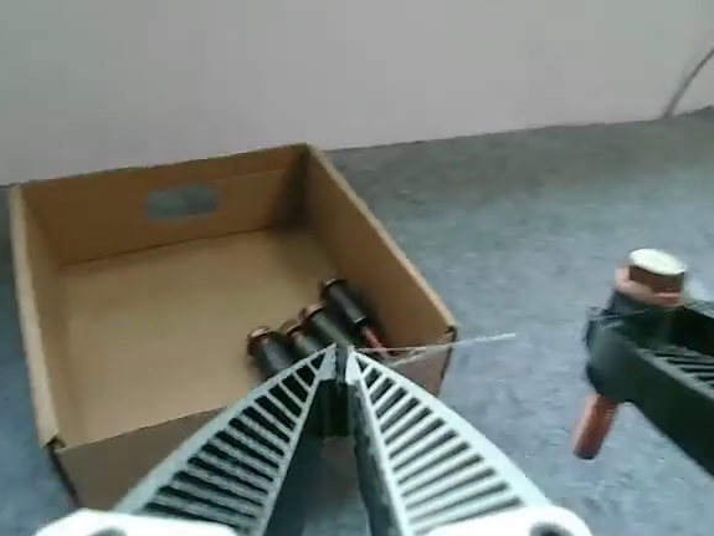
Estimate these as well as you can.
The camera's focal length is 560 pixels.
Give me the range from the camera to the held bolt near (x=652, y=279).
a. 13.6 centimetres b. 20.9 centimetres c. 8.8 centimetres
a.
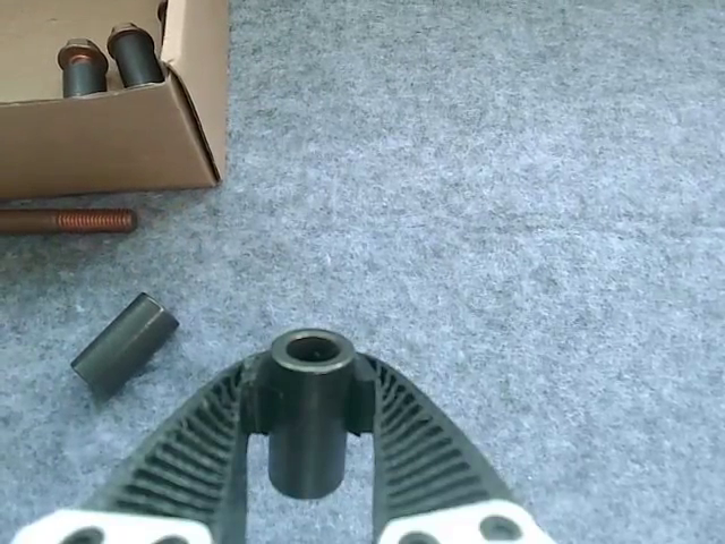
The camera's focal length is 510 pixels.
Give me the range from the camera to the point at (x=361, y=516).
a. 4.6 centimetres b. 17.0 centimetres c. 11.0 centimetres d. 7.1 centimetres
b.
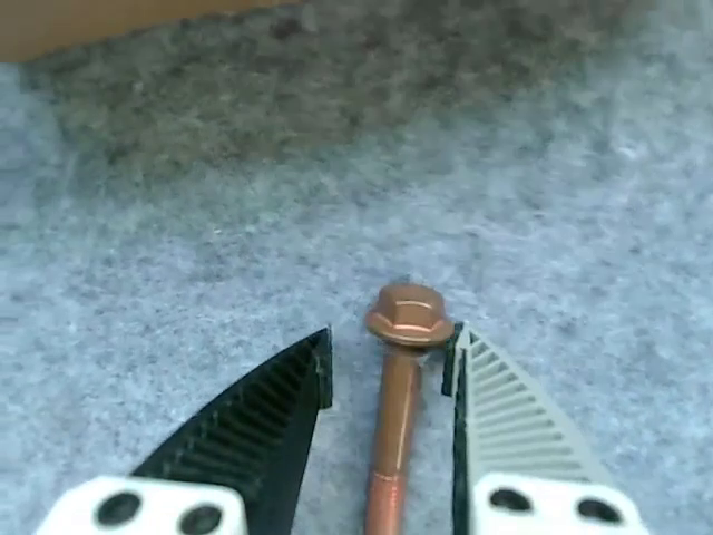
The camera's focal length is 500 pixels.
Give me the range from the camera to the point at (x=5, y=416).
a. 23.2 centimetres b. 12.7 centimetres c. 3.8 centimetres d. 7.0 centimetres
b.
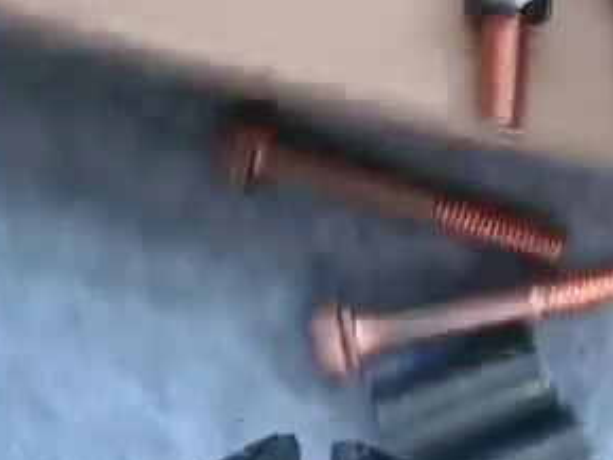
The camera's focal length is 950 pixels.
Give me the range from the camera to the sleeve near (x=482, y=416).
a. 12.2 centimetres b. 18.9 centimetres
b.
